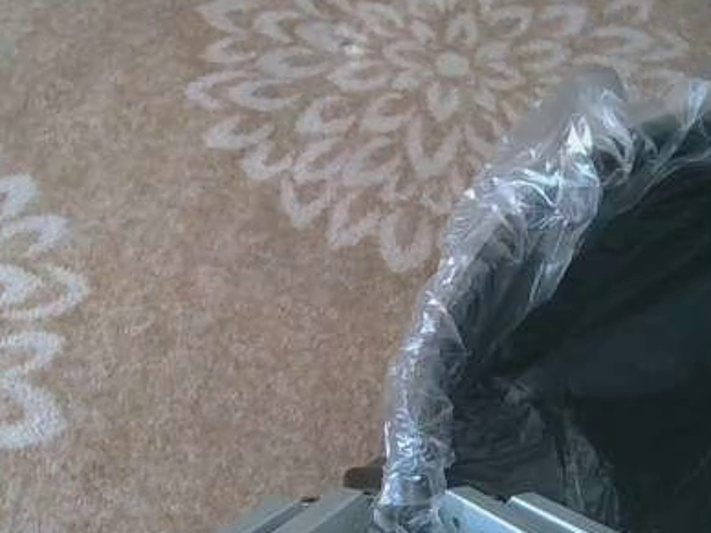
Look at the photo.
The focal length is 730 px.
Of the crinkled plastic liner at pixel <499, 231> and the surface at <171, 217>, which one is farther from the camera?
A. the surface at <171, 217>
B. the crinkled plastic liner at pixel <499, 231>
A
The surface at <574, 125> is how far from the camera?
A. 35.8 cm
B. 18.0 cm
B
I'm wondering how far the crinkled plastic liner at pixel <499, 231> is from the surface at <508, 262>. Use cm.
0.8 cm
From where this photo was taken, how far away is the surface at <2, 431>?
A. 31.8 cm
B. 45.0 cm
B
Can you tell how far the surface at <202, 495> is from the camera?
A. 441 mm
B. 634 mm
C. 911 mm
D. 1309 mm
A
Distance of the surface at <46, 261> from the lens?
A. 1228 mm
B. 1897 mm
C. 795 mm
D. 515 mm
D
